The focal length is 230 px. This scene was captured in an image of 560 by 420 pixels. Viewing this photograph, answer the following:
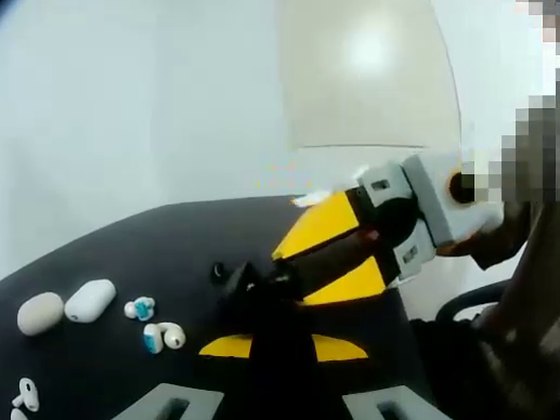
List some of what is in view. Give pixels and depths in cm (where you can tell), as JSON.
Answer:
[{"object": "black charging case", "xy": [254, 287]}, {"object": "black table", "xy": [126, 254], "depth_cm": 28.8}]

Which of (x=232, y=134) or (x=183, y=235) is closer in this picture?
(x=183, y=235)

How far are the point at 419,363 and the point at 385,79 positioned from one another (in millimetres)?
786

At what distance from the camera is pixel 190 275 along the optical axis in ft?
0.70

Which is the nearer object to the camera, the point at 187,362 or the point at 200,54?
the point at 187,362

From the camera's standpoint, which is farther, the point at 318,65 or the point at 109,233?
the point at 318,65

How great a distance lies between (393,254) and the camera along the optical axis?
0.12 meters

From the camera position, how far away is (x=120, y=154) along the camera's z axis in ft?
1.98

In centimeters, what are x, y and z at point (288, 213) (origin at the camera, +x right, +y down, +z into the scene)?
(1.7, 0.7, 44.5)

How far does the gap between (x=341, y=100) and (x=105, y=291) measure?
0.74 metres

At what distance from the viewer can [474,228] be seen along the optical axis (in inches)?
4.90

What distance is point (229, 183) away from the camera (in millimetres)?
762

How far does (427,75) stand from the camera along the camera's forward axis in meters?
0.58

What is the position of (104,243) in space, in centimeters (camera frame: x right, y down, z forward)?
(-35.4, 5.7, 35.9)

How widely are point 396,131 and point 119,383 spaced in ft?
2.72

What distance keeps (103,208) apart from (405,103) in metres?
1.01

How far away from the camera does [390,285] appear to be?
0.12m

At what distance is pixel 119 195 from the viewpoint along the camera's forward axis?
608 millimetres
